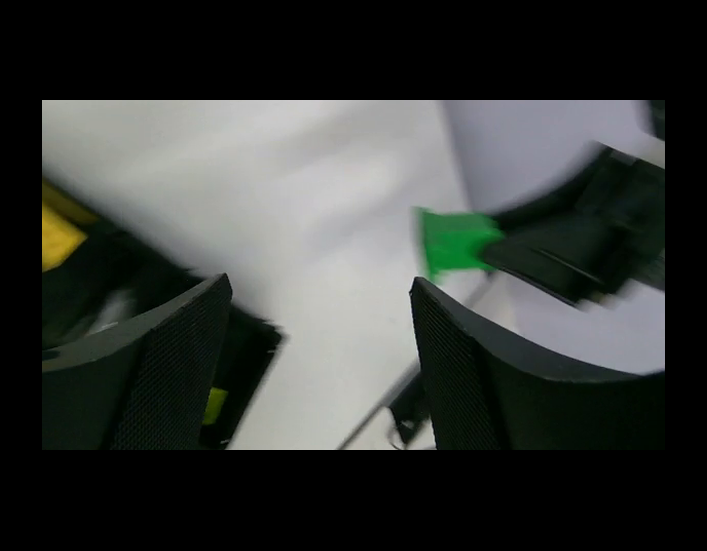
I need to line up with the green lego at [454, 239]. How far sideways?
86 millimeters right

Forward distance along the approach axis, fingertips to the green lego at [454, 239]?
About 89 millimeters

